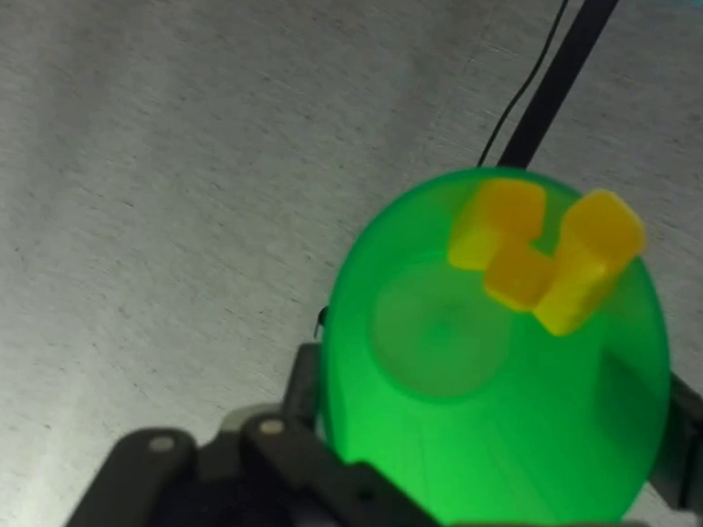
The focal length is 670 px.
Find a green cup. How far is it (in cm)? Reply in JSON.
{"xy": [550, 447], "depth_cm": 15.2}
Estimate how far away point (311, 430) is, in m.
0.122
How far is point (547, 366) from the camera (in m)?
0.156
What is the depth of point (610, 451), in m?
0.144
